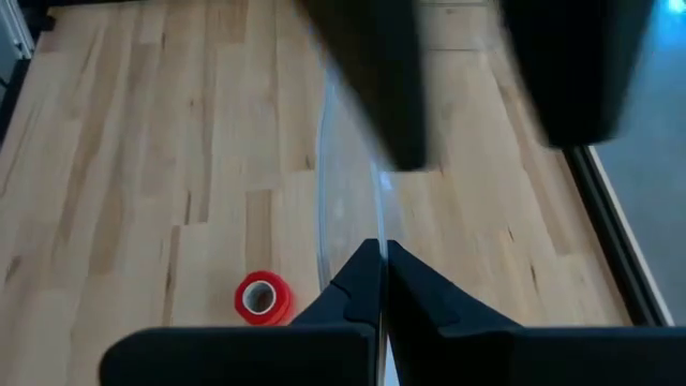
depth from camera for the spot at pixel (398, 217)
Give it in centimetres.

40.8 centimetres.

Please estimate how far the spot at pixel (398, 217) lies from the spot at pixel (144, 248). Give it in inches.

11.6 inches.

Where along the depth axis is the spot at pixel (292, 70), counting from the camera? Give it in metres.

0.498 metres.

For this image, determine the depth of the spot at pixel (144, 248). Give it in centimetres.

39.4 centimetres.

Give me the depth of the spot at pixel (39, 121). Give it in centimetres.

46.4 centimetres.

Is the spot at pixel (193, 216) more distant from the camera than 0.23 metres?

Yes.

